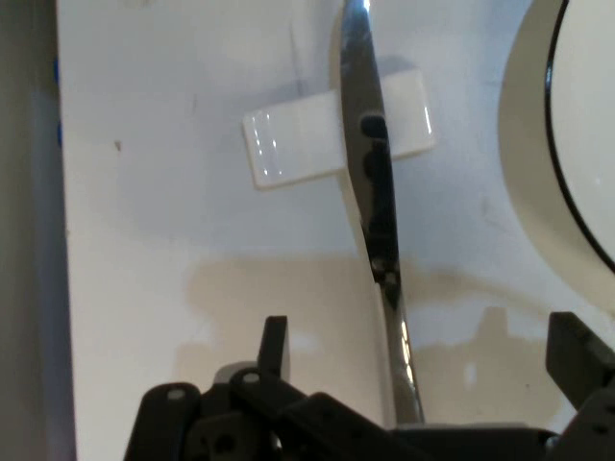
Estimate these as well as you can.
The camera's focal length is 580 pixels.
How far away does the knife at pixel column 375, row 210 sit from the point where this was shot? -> I'd estimate 22.6 centimeters.
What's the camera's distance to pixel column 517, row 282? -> That's 22.8 centimeters.
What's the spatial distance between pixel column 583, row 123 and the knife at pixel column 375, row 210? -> 8.0 centimeters or so.
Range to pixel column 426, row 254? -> It's roughly 23.3 centimeters from the lens.
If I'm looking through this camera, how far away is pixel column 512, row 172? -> Estimated at 22.6 centimeters.
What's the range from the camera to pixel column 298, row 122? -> 23.0 centimeters.
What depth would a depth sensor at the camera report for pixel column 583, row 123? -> I'd say 20.9 centimeters.
